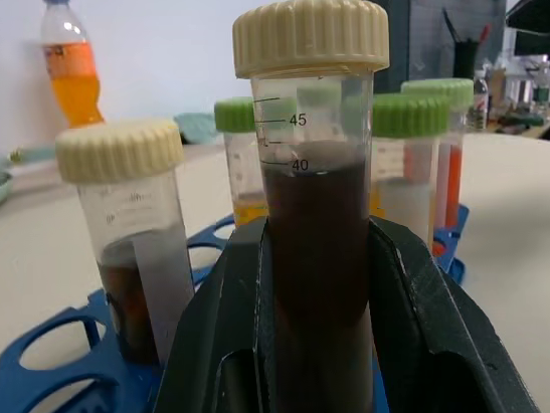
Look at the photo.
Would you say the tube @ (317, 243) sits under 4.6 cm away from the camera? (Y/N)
N.

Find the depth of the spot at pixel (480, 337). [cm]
6.0 cm.

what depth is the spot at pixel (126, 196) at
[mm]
115 mm.

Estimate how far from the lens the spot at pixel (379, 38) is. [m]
0.078 m.

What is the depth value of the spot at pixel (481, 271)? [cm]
24.1 cm.

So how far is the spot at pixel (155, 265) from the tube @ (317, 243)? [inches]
2.4 in.

